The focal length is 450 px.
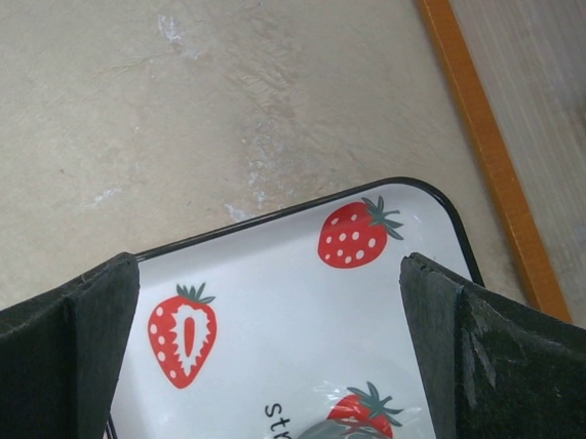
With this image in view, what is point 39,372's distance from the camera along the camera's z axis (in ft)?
0.279

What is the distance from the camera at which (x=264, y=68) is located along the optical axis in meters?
0.332

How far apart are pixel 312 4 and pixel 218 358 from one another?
0.271 meters

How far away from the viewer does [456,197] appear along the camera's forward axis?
0.334 m

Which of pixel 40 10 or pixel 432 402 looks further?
pixel 40 10

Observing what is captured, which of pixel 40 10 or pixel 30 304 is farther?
pixel 40 10

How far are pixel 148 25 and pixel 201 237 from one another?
16.8 cm

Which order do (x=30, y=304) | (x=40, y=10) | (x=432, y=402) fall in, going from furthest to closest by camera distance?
(x=40, y=10), (x=432, y=402), (x=30, y=304)

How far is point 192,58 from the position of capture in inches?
12.88

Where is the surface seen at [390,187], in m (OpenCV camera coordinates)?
(0.067, -0.023, 0.313)

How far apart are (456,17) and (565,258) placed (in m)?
0.201

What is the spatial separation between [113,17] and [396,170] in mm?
240

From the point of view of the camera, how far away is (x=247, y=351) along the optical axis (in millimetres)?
302

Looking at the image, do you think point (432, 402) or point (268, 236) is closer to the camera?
point (432, 402)

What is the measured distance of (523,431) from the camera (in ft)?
0.260

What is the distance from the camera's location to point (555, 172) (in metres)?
0.342

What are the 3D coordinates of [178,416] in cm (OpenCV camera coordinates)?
(-7.6, 13.1, 29.1)

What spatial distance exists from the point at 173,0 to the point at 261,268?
0.213 meters

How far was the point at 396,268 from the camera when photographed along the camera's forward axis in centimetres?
31.9

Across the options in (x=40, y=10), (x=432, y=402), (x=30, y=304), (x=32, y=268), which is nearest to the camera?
(x=30, y=304)

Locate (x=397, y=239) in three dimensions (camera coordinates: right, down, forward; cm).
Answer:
(7.4, 1.4, 32.1)

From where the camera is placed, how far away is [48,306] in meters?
0.094

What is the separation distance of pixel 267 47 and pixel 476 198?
19.3 cm
